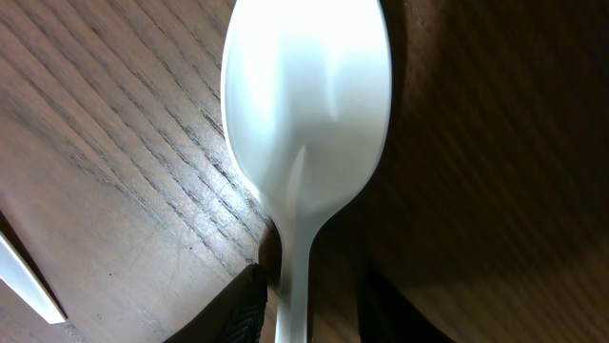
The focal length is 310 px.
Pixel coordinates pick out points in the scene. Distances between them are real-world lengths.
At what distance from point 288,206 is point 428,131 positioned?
42mm

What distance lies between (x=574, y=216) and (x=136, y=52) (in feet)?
0.40

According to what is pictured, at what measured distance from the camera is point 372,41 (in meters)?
0.07

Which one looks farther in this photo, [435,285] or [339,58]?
[435,285]

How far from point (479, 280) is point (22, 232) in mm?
150

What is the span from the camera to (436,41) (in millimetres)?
71

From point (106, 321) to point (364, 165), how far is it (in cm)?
11.5

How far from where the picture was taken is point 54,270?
109 millimetres

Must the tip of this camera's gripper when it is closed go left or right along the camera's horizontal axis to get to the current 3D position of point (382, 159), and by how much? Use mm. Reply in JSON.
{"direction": "right", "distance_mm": 21}

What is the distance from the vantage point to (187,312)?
0.11m

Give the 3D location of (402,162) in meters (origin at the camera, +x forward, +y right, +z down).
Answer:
(0.081, 0.025, -0.003)

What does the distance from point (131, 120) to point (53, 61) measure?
0.03 meters

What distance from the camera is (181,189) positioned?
0.09 m

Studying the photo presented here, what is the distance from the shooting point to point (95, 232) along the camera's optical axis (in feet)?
0.33

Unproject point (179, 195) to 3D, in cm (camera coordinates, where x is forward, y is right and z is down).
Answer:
(9.3, -3.9, 0.7)

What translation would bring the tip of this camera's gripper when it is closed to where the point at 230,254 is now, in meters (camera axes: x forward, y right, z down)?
(0.003, -0.023, -0.007)

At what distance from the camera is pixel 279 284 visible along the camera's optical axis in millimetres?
100

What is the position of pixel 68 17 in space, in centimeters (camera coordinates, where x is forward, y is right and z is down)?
(7.8, -6.1, -3.9)

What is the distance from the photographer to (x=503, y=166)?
79mm

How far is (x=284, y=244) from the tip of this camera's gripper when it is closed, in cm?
1.4

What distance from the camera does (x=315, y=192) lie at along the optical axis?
0.08 m

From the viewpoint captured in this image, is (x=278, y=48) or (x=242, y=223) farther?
(x=242, y=223)

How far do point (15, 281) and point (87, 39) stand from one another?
0.309ft

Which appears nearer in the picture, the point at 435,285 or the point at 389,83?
the point at 389,83

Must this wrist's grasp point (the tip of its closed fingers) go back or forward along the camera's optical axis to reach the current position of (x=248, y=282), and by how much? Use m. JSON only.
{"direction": "back", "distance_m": 0.017}
